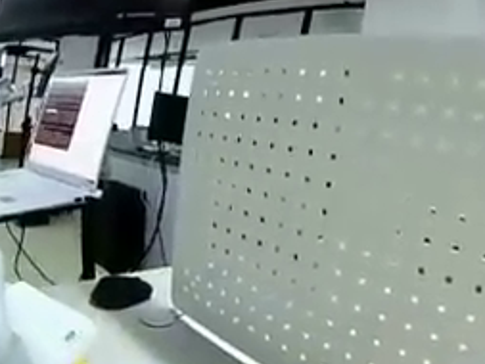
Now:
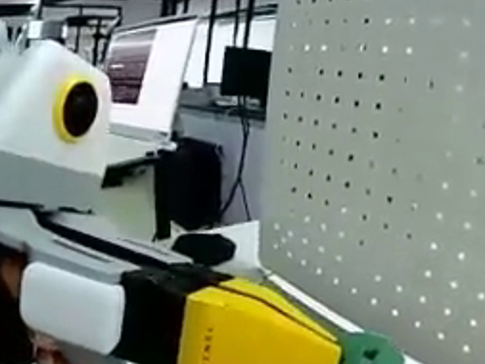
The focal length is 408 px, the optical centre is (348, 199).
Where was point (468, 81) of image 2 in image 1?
[361, 156]
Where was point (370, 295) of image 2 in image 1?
[281, 342]
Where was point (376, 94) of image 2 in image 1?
[288, 164]
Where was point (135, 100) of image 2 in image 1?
[66, 146]
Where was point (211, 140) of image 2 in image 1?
[136, 185]
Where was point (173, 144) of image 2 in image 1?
[99, 191]
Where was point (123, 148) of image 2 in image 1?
[53, 191]
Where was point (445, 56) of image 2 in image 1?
[343, 133]
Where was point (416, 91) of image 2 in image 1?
[318, 162]
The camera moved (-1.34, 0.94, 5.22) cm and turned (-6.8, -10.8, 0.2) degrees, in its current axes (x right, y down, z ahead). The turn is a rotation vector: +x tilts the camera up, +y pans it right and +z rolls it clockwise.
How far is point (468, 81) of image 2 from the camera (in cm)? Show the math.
In image 1: (361, 156)
Lens distortion: too large to triangulate
Depth by eye: about 28.8 cm
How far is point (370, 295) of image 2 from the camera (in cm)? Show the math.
In image 1: (281, 342)
Lens distortion: too large to triangulate
Depth by eye: about 38.5 cm
